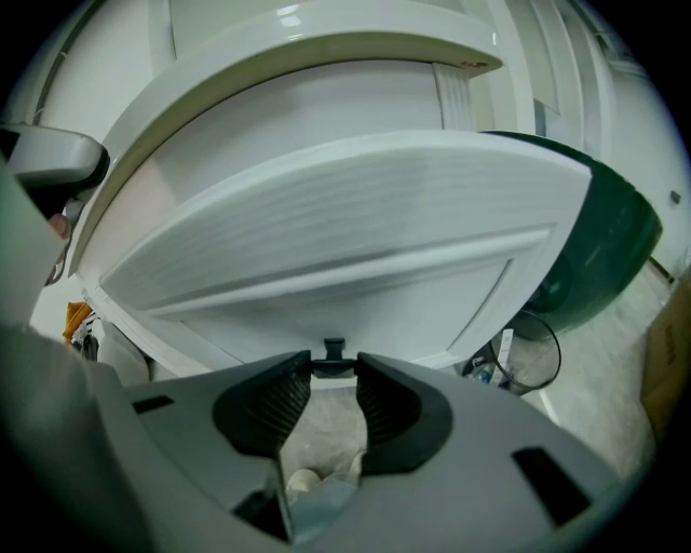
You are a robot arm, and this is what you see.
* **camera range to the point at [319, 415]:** 45 cm.
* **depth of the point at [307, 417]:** 45 cm.
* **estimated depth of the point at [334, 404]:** 47 cm.
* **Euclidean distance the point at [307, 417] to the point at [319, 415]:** 4 cm.
